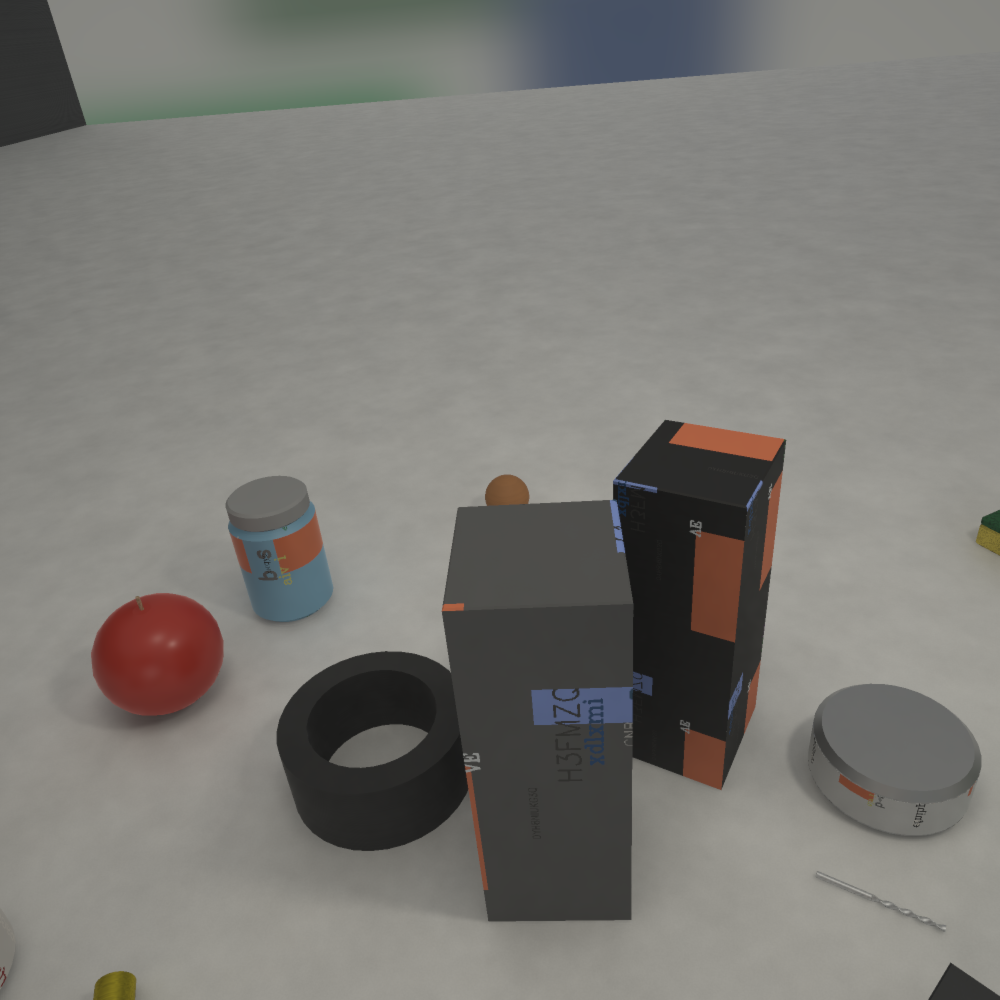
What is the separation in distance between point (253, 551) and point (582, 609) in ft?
1.169

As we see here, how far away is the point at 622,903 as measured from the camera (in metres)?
0.399

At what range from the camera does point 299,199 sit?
2.143 metres

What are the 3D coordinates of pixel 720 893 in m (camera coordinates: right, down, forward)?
(0.113, 0.201, 0.415)

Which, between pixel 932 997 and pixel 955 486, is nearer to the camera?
pixel 932 997

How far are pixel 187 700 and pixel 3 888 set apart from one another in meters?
0.138

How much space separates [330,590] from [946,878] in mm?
446

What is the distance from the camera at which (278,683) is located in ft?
1.884

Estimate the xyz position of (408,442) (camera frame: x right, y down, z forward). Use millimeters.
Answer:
(-99, -62, 880)

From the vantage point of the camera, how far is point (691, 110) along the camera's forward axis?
3040 mm

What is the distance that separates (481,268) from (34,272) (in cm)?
96.6

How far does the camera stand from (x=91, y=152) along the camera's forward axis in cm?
344.1

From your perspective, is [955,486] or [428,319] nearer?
[955,486]

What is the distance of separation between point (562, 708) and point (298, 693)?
8.81 inches

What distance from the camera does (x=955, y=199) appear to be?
158.7 cm

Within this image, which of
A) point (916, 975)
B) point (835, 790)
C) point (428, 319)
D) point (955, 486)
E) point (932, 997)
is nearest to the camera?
point (932, 997)

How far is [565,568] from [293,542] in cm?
32.5

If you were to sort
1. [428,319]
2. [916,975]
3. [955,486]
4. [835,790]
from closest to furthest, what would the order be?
[916,975] → [835,790] → [955,486] → [428,319]

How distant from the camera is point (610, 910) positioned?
1.322 feet

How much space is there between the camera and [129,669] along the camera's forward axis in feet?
1.681

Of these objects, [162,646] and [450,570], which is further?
[162,646]

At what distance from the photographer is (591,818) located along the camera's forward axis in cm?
36.7

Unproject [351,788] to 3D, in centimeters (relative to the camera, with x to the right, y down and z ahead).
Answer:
(-7.9, 15.3, 43.1)
